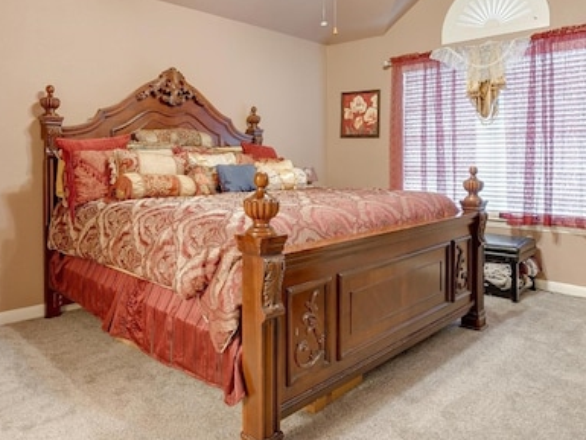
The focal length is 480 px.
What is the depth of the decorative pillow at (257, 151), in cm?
437.9
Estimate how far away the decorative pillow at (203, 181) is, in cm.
342.0
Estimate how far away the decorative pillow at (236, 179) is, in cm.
349.0
